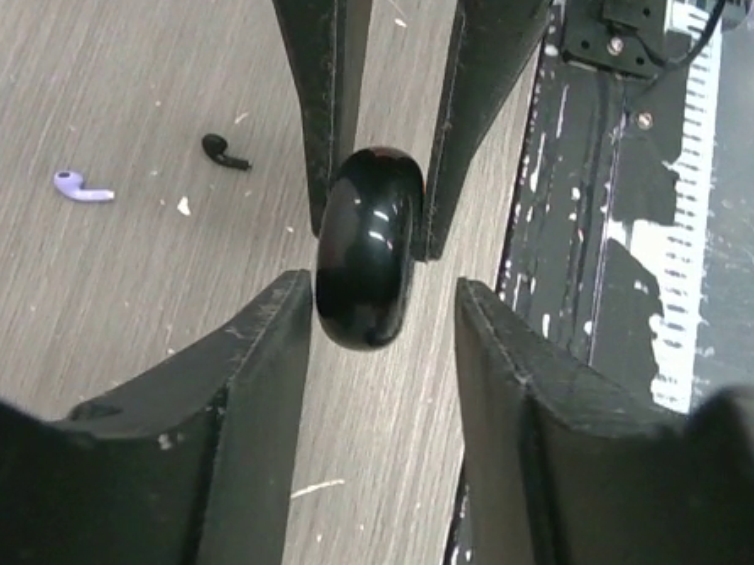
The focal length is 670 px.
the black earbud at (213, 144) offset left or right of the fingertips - 10.1 centimeters to the left
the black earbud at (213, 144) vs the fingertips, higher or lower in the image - higher
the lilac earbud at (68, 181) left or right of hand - left
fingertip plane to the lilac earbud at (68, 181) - 16.4 centimeters
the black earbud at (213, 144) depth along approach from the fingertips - 19.4 centimeters
